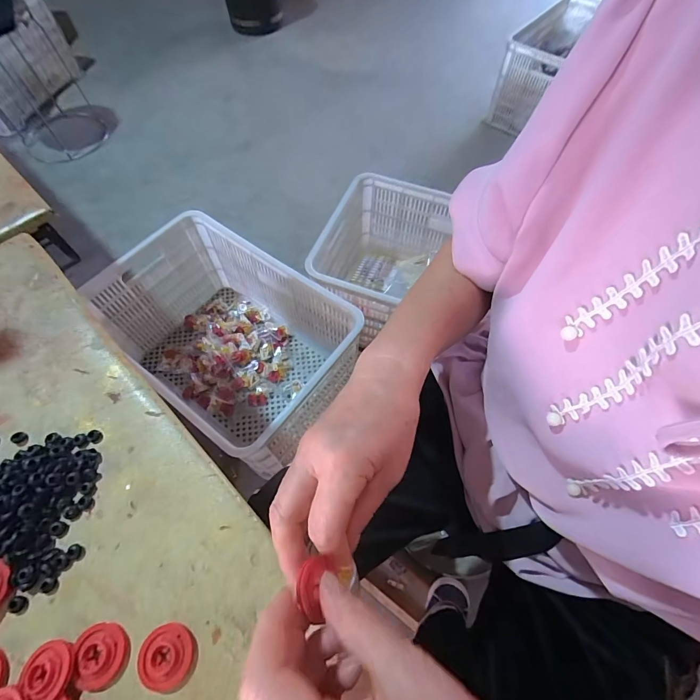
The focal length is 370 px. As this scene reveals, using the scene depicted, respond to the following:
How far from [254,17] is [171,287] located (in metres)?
1.921

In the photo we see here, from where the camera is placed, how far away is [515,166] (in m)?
0.240

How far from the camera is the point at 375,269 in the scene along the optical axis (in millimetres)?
1289

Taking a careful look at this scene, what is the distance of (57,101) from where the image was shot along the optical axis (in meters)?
1.597

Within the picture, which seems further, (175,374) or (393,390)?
(175,374)

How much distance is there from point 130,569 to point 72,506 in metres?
0.066

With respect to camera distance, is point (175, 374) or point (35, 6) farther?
point (35, 6)

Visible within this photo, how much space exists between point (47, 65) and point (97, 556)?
214.1 centimetres

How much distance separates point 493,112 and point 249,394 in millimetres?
1805

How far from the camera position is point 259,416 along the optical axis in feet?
3.474

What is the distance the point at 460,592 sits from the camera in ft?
2.212

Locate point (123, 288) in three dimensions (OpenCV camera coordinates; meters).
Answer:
(-0.595, -0.161, 0.963)

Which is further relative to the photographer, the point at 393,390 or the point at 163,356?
the point at 163,356

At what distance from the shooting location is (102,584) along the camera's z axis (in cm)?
24.9

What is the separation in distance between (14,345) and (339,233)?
0.896 meters

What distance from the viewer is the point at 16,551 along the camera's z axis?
0.820 ft

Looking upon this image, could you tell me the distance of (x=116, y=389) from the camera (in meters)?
0.314

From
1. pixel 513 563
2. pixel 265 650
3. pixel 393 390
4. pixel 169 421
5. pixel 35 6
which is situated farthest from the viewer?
pixel 35 6

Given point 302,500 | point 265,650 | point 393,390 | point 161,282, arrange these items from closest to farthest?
point 265,650
point 302,500
point 393,390
point 161,282

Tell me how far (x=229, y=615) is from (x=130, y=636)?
0.205ft

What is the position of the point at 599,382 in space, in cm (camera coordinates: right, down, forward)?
(16.2, 2.1, 23.8)

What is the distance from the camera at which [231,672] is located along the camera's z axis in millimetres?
226

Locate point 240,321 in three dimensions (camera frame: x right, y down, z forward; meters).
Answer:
(-0.348, -0.092, 1.165)
